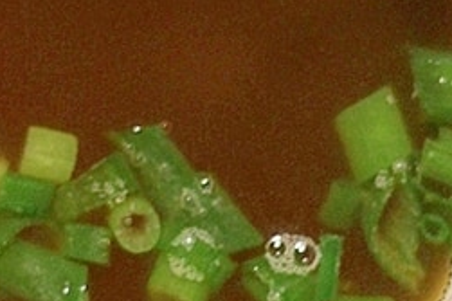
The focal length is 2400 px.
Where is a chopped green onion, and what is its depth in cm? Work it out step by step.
Pixel: (184, 188)
Edges: (116, 132), (256, 246)
Size in the image = sqrt((256 - 116)^2 + (246 - 132)^2) = 181 px
True size: about 1.4 cm
Depth = focal length * true size / size in the image = 2400 * 1.4 / 181 = 18.6 cm
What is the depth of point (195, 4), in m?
0.19
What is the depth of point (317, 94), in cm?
18.8
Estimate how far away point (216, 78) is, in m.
0.19
